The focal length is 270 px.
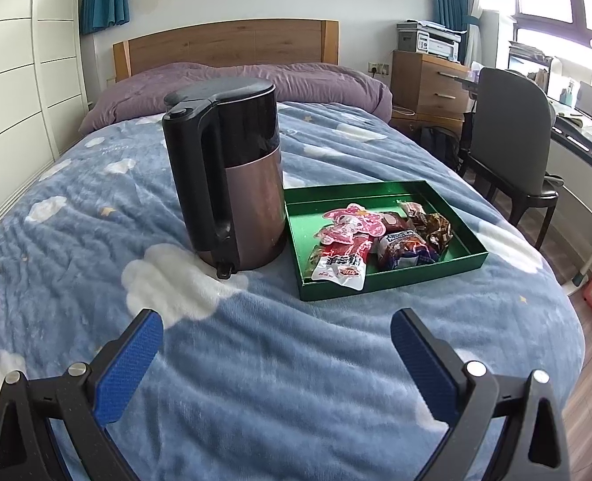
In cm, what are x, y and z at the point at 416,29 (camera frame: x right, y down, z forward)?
(83.5, -137.4, 126.6)

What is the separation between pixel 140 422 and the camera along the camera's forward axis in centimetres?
19.1

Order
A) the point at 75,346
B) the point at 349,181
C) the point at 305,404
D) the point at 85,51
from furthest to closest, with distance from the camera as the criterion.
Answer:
the point at 85,51
the point at 349,181
the point at 75,346
the point at 305,404

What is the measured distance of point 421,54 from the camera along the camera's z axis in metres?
1.30

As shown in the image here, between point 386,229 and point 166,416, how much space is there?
0.39 metres

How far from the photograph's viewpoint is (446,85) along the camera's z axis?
1.42 meters

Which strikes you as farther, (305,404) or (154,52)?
(154,52)

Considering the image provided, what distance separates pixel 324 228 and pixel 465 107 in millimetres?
1900

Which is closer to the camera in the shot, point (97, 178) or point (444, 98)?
point (97, 178)

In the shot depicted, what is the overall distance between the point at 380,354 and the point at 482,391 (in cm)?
22.6

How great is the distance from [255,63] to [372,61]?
33.43 inches

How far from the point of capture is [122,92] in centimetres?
107.0

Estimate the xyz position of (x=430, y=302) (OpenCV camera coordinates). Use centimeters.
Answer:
(17.4, 8.0, 31.5)

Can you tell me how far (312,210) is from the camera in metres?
0.47

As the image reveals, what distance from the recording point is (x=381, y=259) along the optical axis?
35.7 centimetres

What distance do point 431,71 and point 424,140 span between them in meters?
0.49

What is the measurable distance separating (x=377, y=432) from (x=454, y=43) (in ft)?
7.26

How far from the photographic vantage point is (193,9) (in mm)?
1206

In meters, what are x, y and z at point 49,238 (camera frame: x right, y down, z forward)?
(-0.490, 0.002, 0.378)

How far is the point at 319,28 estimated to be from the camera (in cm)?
139.7

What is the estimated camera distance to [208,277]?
1.106 ft

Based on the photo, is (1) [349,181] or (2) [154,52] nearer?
(1) [349,181]

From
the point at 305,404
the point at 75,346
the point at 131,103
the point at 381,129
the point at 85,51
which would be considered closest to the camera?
the point at 305,404
